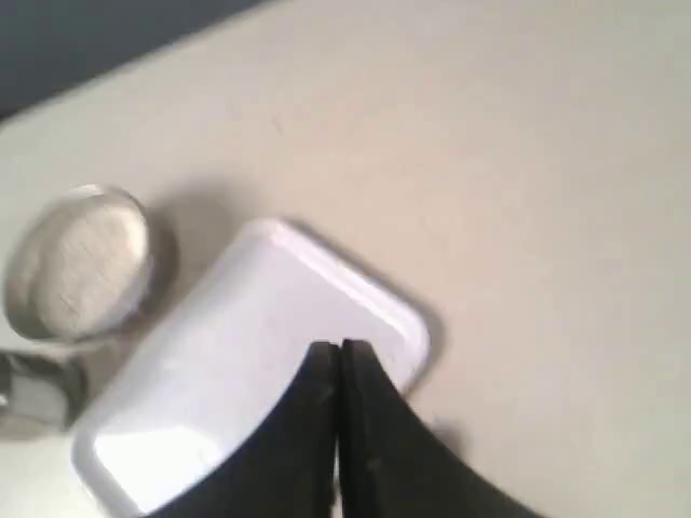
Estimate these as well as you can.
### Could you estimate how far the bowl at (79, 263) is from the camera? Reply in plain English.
The bowl at (79, 263) sits 47.5 centimetres from the camera.

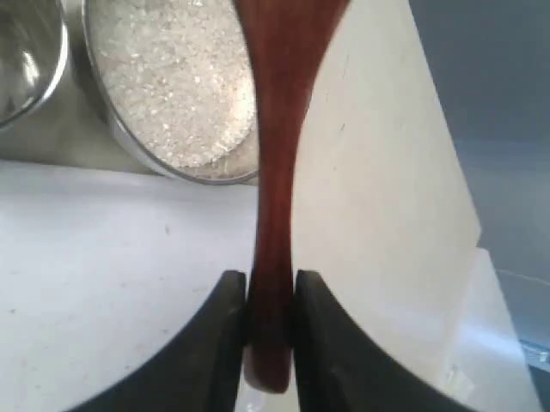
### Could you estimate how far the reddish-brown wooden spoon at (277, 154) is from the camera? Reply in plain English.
The reddish-brown wooden spoon at (277, 154) sits 9.1 centimetres from the camera.

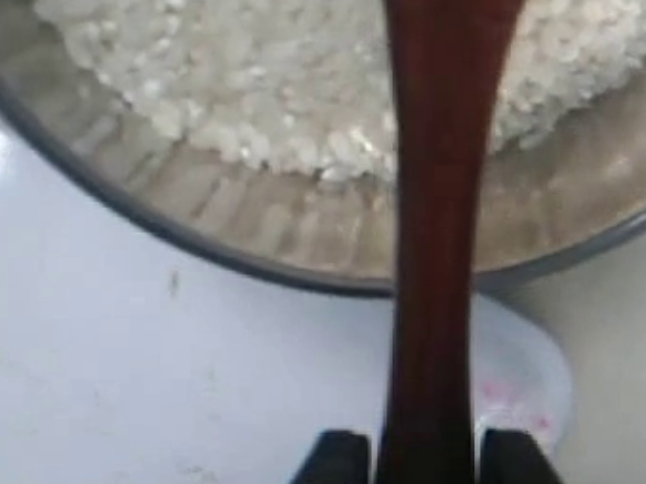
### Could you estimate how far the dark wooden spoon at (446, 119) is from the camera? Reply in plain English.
The dark wooden spoon at (446, 119) sits 8.7 centimetres from the camera.

